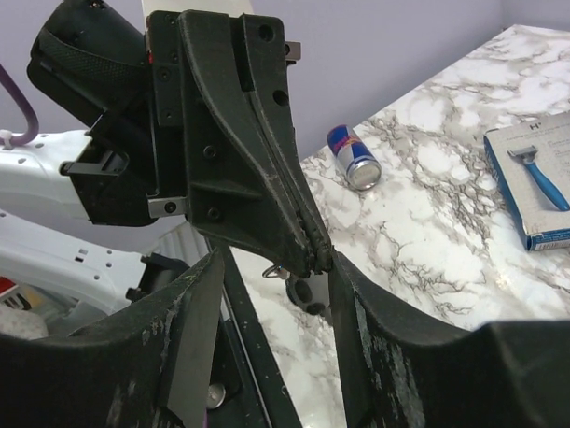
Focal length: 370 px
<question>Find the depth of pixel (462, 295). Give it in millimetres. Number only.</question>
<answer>398</answer>
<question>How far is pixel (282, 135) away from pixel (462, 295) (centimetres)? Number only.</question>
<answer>33.6</answer>
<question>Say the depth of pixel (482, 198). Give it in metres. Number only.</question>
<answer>0.472</answer>
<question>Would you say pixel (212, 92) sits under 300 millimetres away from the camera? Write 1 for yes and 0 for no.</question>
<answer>1</answer>
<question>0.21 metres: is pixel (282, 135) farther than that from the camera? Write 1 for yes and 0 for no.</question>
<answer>0</answer>
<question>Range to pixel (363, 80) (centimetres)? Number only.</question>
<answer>70.9</answer>
